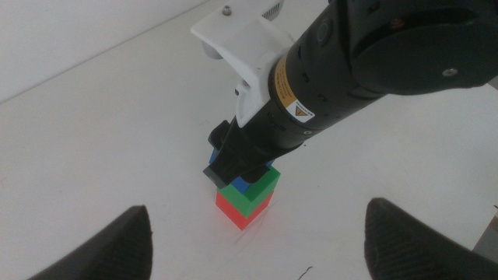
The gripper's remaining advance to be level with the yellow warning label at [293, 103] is 10.6 centimetres.
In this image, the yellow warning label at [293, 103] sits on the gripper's right.
